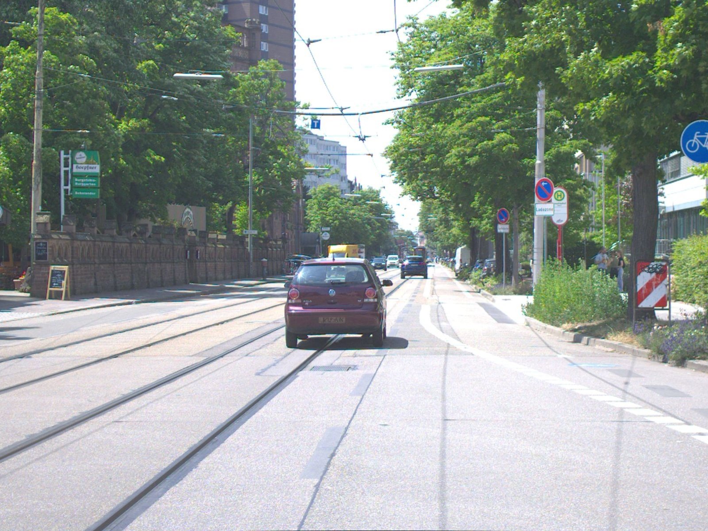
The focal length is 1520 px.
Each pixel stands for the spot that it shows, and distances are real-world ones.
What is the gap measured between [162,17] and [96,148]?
22382mm

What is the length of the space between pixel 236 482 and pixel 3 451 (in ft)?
8.58

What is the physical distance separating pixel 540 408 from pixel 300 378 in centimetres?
518

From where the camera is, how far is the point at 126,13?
6338 cm

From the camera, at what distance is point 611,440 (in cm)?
1239

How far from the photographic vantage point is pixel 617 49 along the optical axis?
2355 centimetres

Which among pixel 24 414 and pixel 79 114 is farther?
pixel 79 114

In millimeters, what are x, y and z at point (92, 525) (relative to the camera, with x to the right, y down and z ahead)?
(-1507, 1489, 8742)

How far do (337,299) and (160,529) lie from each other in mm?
15643

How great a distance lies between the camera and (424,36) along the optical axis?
6811 cm

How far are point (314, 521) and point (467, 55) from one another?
188 ft

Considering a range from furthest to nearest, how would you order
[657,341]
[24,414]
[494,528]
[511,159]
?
1. [511,159]
2. [657,341]
3. [24,414]
4. [494,528]

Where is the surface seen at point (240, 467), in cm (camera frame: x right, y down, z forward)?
(-82, 145, 1098)

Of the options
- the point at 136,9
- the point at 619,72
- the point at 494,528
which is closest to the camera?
the point at 494,528

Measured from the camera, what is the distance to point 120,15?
6389 centimetres

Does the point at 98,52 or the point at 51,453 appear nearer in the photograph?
the point at 51,453

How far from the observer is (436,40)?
223 feet

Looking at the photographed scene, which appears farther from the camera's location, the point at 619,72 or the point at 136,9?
the point at 136,9

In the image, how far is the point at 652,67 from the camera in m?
21.4

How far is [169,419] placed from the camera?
14460 millimetres

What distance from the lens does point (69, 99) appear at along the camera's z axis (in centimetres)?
5718

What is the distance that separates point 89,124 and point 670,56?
37.7 meters

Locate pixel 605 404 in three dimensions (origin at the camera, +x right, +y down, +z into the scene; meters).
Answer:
(2.57, 1.41, 15.47)
